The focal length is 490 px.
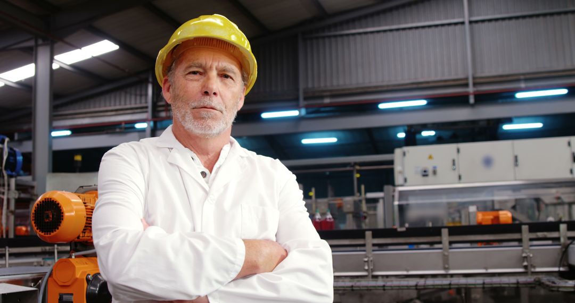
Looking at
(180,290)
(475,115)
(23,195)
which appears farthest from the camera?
(475,115)

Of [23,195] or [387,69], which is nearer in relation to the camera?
[23,195]

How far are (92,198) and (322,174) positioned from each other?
455 inches

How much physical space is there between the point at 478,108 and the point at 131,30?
609 cm

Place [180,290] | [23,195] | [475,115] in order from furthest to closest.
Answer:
[475,115] > [23,195] > [180,290]

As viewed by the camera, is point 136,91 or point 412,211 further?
point 136,91

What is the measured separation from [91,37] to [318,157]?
567 cm

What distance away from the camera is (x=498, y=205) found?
606cm

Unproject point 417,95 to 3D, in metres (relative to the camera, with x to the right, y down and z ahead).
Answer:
(2.37, -1.02, 8.95)

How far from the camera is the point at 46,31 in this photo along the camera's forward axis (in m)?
7.05

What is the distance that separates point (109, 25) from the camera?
795 cm

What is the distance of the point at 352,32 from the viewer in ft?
31.6

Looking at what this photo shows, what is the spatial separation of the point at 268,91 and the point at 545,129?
19.0 ft

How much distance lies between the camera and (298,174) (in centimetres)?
1124

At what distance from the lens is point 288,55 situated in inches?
394

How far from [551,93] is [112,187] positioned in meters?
8.85

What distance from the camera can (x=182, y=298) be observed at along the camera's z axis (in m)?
0.97

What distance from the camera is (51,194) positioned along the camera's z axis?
1.99 metres

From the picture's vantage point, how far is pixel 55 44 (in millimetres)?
7625

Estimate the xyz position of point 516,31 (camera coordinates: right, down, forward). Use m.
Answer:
(4.10, -2.15, 8.80)

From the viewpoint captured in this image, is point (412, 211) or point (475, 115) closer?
point (412, 211)

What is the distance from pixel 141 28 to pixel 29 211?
3509 millimetres

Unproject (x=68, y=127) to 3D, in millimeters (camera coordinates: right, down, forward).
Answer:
(-4659, -515, 10445)
